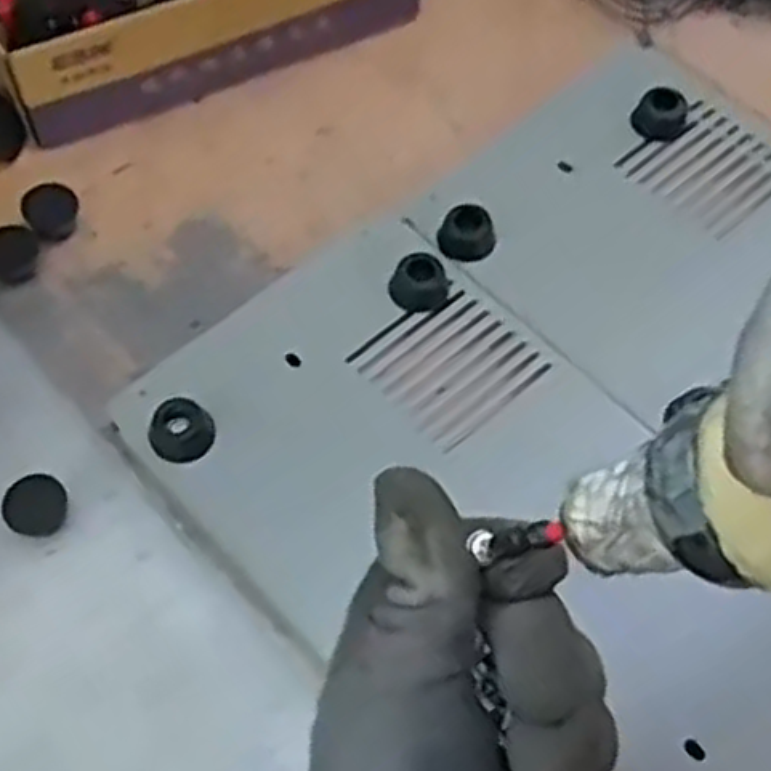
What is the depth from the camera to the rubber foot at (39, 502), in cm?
43.2
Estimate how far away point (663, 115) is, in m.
0.485
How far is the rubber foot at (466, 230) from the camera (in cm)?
47.4
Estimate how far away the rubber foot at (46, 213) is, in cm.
49.7
